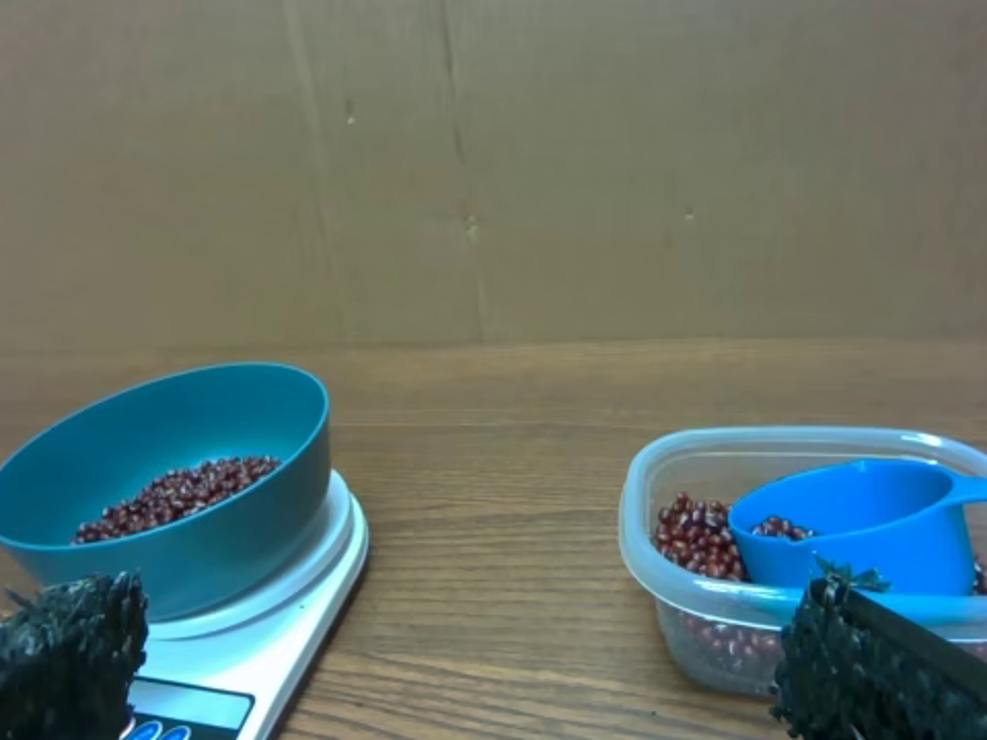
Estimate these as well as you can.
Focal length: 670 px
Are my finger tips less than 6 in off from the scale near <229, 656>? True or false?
false
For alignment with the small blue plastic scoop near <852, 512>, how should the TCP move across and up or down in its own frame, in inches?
Move 6.9 in right and 4.7 in down.
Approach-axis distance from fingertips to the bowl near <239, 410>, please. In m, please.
Approx. 0.293 m.
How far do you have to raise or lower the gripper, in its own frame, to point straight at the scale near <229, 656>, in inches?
It's 7.1 in down.
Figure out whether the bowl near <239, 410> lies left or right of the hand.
Left, as far as I can tell.
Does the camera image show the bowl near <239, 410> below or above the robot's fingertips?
In the camera image, the bowl near <239, 410> is above the robot's fingertips.
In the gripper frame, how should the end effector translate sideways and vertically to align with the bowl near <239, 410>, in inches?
Go 5.8 in left and 4.9 in down.
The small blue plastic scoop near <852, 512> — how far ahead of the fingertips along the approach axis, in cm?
Close to 18.3 cm.
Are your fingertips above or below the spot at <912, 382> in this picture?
In the picture, the fingertips are below the spot at <912, 382>.
